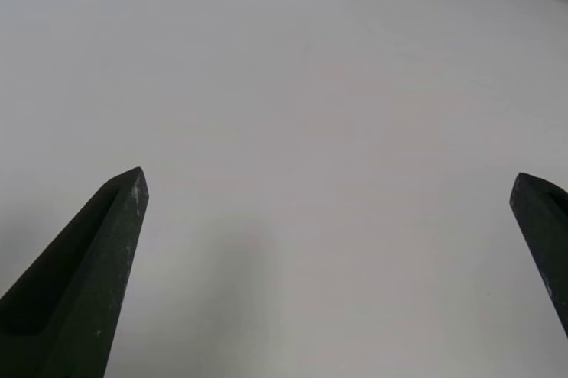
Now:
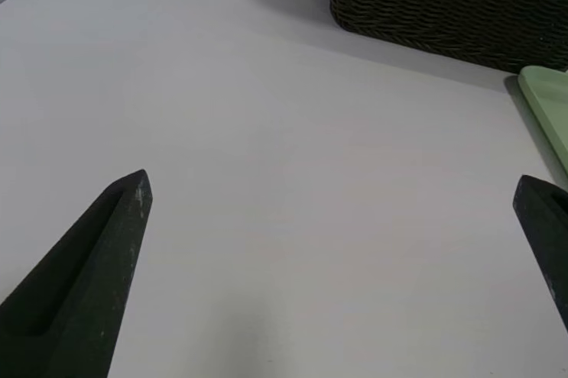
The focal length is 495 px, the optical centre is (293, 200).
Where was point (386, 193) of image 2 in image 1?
[424, 113]
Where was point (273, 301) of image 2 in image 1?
[308, 212]
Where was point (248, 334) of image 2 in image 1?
[284, 241]
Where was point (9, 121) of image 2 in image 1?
[72, 19]
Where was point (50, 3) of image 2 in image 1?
out of view
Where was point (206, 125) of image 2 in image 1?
[256, 31]
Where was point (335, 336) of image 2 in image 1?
[360, 248]
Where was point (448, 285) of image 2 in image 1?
[468, 210]
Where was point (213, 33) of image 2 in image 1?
out of view
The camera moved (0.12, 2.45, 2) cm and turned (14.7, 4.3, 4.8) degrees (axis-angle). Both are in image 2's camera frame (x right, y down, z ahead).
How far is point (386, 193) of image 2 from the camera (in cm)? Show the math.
Match in image 1: (424, 113)
Lens distortion: small
With the camera's turn undone = (424, 113) rotated by (-14.7, -4.3, -4.8) degrees = (381, 232)
Shift in y = 232 - 193 = 39 px
Pixels from centre = 232 - 200 = 32 px
Depth = (focal length * move down - pixels from centre * move ahead) / shift = (495 * 2.45 - 32 * 2) / 39 = (1212.75 - 64) / 39 = 1148.75 / 39 = 29.5 cm
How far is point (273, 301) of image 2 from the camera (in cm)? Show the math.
Match in image 1: (308, 212)
Lens distortion: small
With the camera's turn undone = (308, 212) rotated by (-14.7, -4.3, -4.8) degrees = (277, 343)
Shift in y = 343 - 301 = 42 px
Pixels from centre = 343 - 200 = 143 px
Depth = (focal length * move down - pixels from centre * move ahead) / shift = (495 * 2.45 - 143 * 2) / 42 = (1212.75 - 286) / 42 = 926.75 / 42 = 22.1 cm
